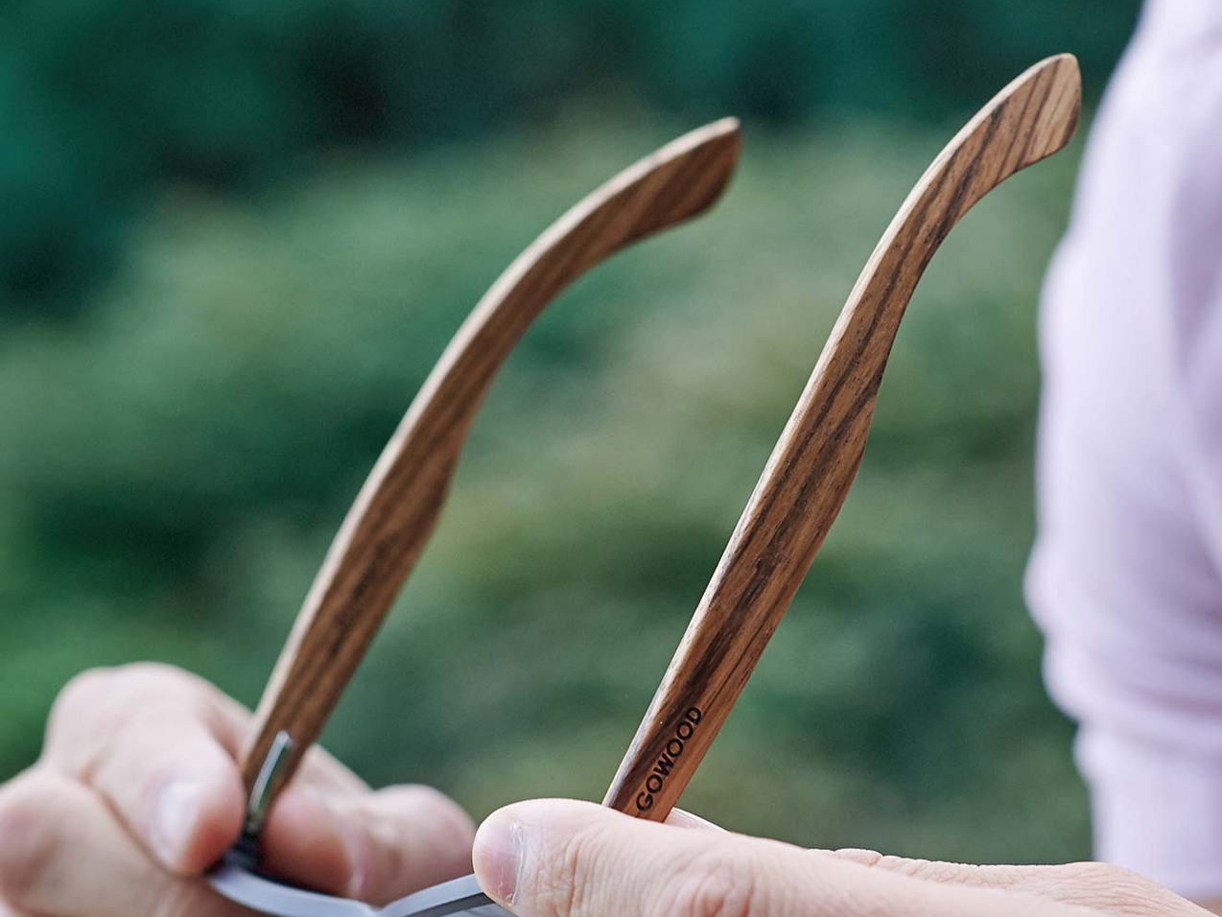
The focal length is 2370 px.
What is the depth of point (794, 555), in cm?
29.1
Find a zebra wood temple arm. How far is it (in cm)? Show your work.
Position in the image: (828, 437)
Edges: (628, 809), (1061, 55)
Size in pixels = √((1061 − 628)² + (809 − 55)²) = 869 px
Actual size ≈ 10.6 cm
Distance from the camera = focal length × actual size / size in pixels = 2370 × 10.6 / 869 = 28.9 cm
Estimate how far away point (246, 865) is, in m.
0.394
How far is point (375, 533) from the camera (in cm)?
38.9
